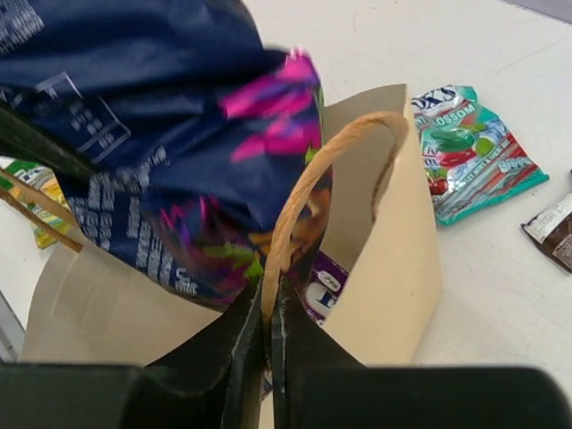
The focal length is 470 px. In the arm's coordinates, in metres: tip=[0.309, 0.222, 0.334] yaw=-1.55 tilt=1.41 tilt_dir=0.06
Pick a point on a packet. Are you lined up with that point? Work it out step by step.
Packet: pixel (477, 163)
Where the gripper would land if lowered vertically: (378, 424)
Gap right in the picture ≈ 0.122 m
Gap up in the picture ≈ 0.234 m
Picture right, in the arm's axes = (cos(yaw), sin(yaw)) = (cos(-1.55), sin(-1.55)) = (0.021, -1.000)
Picture up, in the arm's axes = (-sin(yaw), cos(yaw)) = (1.000, 0.021)
Move = gap right · picture right + gap up · picture up = 0.122 · (0.021, -1.000) + 0.234 · (1.000, 0.021) = (0.237, -0.117) m
Target = tip + move = (0.309, 0.222) + (0.237, -0.117) = (0.546, 0.105) m
Length of the move = √(0.237² + (-0.117)²) = 0.264 m
Lined up (within 0.02 m)? 0.264 ≥ 0.02, so no
